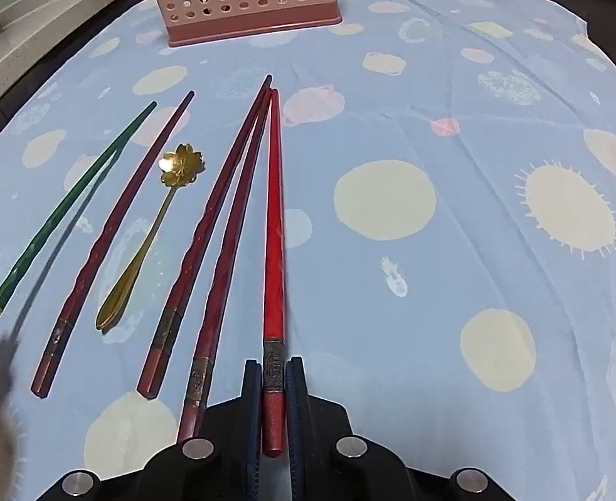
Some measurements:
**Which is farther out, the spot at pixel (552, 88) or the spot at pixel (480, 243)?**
The spot at pixel (552, 88) sits farther back.

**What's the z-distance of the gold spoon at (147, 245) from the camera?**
About 0.189 meters from the camera.

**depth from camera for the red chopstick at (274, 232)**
Roughly 0.180 meters.

